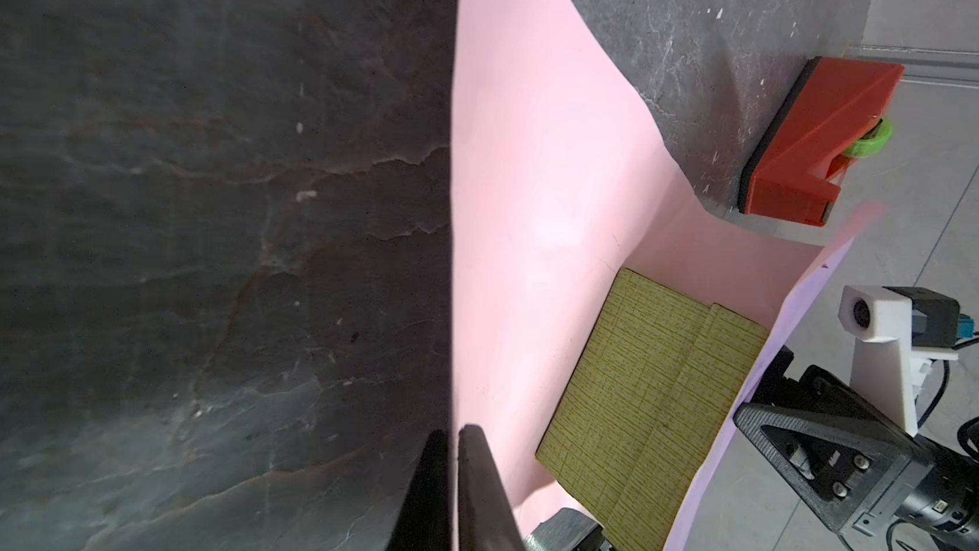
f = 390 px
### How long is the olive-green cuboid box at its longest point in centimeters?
12.2 centimeters

